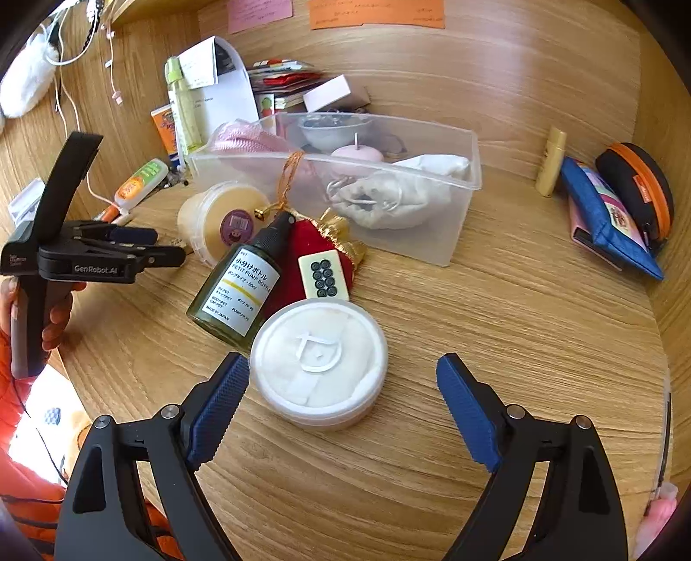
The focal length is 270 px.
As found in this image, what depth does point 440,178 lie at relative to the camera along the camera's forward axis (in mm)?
142

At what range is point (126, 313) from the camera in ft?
0.583

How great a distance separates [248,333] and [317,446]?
2.73 inches

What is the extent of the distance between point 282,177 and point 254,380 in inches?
5.66

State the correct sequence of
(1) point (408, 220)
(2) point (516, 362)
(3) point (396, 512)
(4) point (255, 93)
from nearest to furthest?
(3) point (396, 512) → (2) point (516, 362) → (1) point (408, 220) → (4) point (255, 93)

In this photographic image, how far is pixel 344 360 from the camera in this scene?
0.116 metres

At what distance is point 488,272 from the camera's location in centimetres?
18.8

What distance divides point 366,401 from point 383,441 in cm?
3.1

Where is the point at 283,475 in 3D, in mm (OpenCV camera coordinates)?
(-28, 92, 105)

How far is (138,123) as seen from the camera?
303 mm

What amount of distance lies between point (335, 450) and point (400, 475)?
0.035 meters

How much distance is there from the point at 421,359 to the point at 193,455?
4.96 inches

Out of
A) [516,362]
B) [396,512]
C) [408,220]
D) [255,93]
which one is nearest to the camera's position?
[396,512]

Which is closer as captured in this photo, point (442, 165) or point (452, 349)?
point (452, 349)

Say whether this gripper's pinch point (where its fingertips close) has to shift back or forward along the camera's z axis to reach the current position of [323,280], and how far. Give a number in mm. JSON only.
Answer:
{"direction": "forward", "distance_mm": 27}

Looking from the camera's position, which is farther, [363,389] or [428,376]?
[428,376]

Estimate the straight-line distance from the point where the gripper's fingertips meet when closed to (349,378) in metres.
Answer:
0.019

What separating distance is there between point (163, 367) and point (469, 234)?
26.8 centimetres

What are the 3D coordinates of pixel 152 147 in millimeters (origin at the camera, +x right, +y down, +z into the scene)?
(-350, -260, 352)

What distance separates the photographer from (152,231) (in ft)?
0.768

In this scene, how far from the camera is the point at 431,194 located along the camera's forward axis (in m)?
0.154

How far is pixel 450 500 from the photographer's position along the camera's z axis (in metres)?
0.090

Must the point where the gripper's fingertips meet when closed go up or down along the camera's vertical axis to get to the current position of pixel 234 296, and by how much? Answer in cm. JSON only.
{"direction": "up", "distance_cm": 3.2}

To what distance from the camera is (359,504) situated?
94 millimetres

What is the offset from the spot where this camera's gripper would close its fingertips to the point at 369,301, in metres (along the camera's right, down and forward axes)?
(0.017, -0.027, 0.047)

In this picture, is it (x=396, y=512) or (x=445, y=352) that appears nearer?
(x=396, y=512)

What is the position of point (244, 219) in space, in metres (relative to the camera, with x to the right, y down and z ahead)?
(-0.072, -0.050, 0.184)
